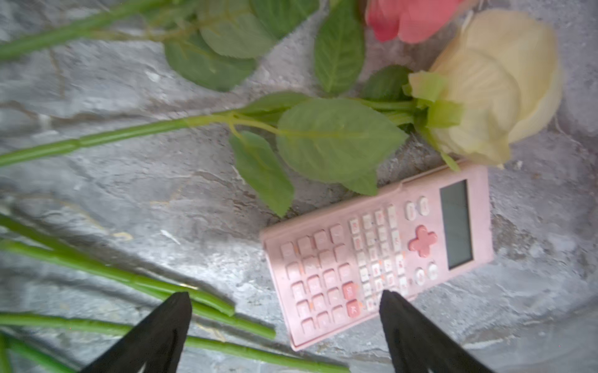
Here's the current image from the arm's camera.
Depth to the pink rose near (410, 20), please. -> 0.110 meters
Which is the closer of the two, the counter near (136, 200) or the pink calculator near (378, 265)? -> The counter
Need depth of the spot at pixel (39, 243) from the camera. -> 0.114 meters
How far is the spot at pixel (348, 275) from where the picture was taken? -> 0.144 meters
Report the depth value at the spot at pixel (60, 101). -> 0.111 meters
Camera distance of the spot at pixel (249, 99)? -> 0.128 meters
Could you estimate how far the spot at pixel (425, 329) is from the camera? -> 0.068 meters
